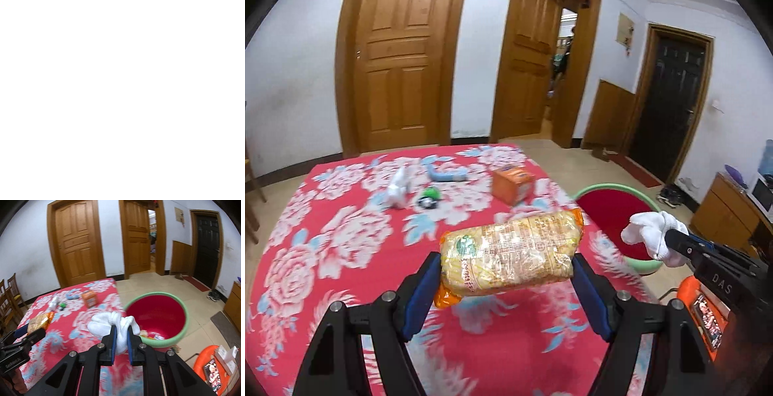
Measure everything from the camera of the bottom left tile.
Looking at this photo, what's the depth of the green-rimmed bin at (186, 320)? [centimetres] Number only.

24.1

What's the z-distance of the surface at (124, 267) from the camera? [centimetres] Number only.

165.6

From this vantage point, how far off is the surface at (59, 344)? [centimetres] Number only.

19.5

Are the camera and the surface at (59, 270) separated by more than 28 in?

Yes.

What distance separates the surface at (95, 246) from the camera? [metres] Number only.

1.446

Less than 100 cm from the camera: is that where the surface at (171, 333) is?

Yes.

